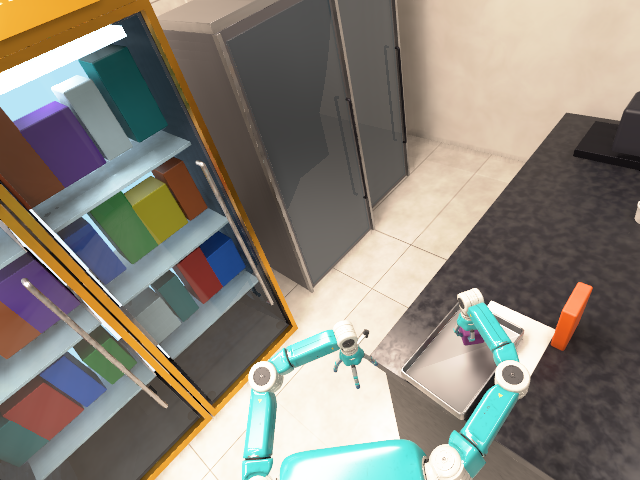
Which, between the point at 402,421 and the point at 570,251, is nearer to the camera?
the point at 570,251

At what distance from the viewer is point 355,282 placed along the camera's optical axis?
3.244 metres

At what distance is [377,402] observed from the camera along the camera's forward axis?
8.289 feet

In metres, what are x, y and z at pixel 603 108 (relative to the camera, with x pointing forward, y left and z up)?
(3.099, -2.186, 1.014)

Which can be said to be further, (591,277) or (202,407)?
(202,407)

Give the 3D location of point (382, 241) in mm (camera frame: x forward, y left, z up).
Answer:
(3502, -544, -13)

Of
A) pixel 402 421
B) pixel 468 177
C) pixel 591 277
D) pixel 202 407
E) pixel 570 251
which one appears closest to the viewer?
pixel 591 277

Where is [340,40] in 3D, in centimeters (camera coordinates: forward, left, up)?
(250.1, -12.8, 124.1)

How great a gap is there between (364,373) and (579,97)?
8.878ft

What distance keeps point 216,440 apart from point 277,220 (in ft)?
4.875

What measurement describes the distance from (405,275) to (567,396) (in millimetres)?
1779

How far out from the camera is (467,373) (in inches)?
61.75

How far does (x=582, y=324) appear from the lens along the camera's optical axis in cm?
161.6

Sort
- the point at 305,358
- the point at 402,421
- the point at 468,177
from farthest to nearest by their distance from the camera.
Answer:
the point at 468,177
the point at 402,421
the point at 305,358

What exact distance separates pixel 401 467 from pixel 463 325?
1.855 ft

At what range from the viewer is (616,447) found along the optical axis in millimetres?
1304

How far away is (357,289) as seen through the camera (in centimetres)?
319.0

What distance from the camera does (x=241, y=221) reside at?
228.1cm

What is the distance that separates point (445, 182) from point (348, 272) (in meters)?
1.385

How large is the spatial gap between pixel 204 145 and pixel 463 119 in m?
2.943

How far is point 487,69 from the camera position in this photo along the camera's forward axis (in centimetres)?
351.2

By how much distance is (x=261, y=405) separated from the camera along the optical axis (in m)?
1.228

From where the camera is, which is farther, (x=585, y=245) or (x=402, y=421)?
(x=402, y=421)
